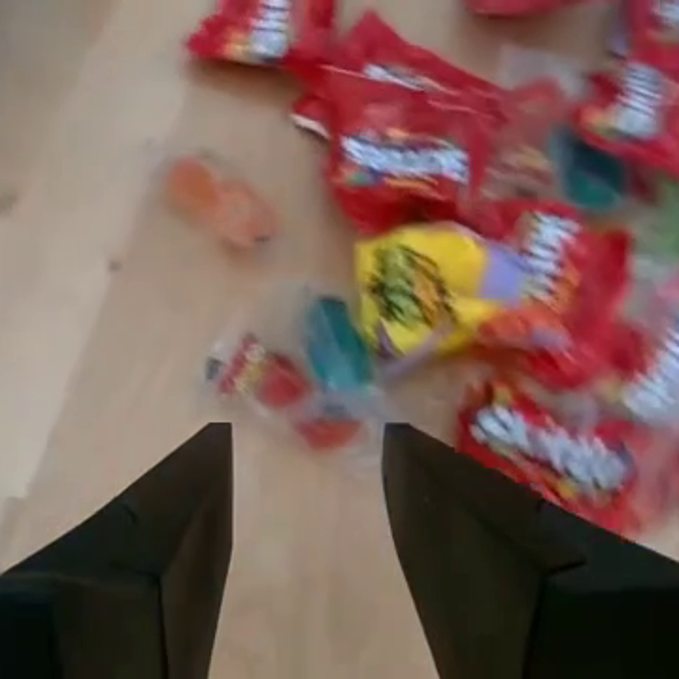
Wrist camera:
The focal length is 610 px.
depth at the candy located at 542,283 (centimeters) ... 22.5
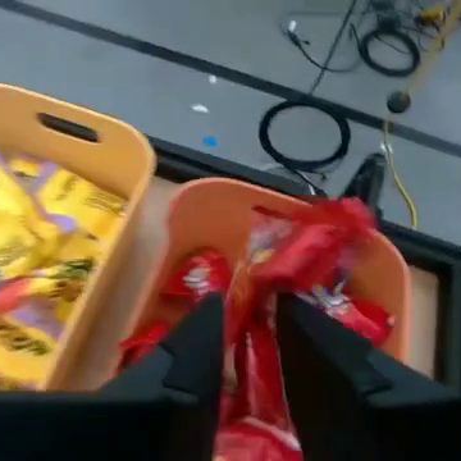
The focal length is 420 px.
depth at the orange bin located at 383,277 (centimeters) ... 24.3
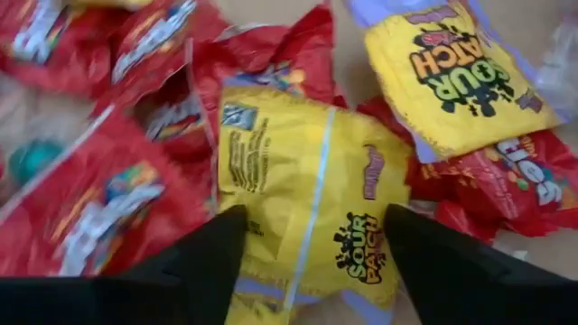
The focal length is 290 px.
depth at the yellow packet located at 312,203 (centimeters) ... 9.1
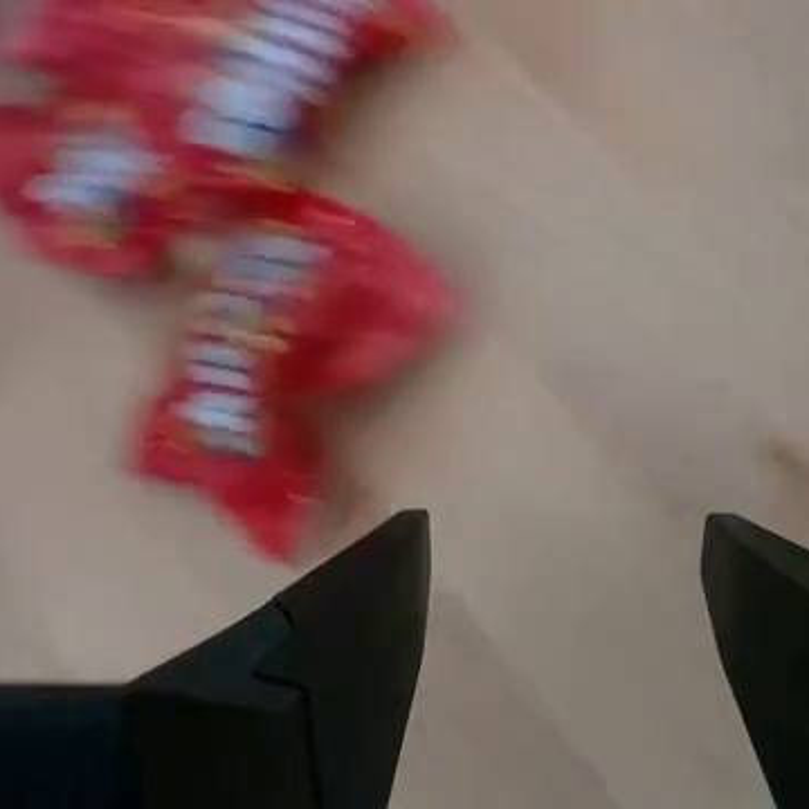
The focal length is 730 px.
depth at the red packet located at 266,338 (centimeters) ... 15.2
